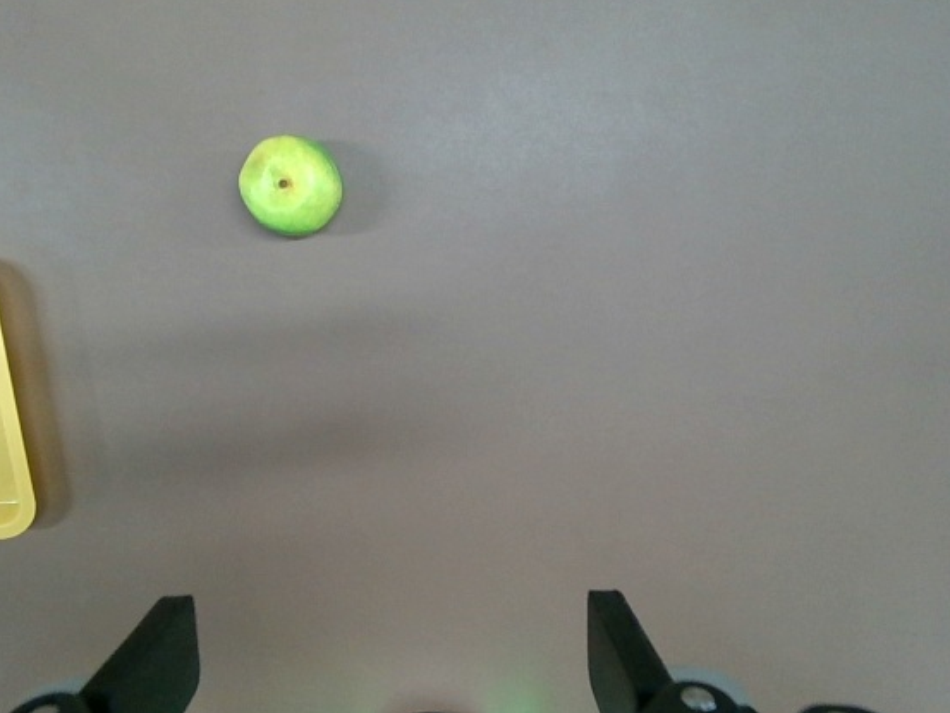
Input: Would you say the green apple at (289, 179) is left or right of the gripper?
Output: Left
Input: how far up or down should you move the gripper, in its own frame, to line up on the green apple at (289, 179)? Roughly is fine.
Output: 6 in up
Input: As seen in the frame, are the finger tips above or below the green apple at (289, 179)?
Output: Below
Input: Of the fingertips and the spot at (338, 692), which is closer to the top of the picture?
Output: The fingertips
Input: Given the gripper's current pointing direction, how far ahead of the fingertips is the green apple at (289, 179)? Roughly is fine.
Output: 15 in
